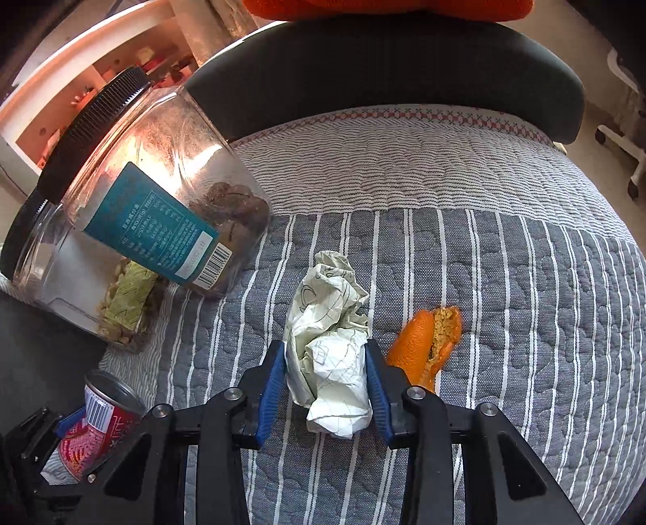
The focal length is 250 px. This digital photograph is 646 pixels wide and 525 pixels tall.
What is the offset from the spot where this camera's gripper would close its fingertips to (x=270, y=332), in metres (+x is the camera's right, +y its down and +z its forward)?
(-0.036, -0.005, 0.027)

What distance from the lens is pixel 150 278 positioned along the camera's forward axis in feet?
0.62

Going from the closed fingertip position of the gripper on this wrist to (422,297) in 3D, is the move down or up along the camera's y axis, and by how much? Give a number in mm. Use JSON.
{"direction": "up", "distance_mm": 29}

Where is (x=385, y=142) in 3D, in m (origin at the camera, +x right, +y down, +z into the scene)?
(0.053, -0.124, 0.188)

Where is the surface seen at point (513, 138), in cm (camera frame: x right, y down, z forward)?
(18.9, -14.4, 16.1)

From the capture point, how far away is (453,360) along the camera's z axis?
0.408 feet

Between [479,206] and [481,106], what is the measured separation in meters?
0.16

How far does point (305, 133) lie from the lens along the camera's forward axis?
0.724 feet

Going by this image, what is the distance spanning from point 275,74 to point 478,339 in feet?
1.04

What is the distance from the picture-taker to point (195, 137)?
0.11 meters

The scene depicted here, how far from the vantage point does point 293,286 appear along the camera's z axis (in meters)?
0.16

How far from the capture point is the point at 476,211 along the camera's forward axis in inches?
5.61

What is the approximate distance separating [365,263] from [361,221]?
1.27 inches

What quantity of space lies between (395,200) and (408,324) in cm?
8.9

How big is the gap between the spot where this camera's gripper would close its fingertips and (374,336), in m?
0.03

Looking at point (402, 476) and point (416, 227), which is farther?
point (416, 227)

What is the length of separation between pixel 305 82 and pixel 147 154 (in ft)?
0.69

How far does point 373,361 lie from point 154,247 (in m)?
0.12

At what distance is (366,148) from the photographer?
19.1 centimetres

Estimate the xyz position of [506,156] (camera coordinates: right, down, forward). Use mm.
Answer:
(162, -113, 155)

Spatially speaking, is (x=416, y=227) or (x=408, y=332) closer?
(x=408, y=332)

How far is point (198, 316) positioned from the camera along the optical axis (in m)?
0.18

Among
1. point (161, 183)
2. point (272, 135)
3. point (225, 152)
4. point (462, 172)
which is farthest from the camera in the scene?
point (272, 135)

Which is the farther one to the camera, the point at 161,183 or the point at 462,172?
the point at 462,172

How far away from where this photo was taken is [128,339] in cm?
16.7

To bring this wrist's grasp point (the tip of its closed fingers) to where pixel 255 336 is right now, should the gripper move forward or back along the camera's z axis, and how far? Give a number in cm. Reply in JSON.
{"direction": "forward", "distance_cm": 2.9}

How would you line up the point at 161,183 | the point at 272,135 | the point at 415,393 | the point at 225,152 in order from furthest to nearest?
the point at 272,135
the point at 225,152
the point at 161,183
the point at 415,393
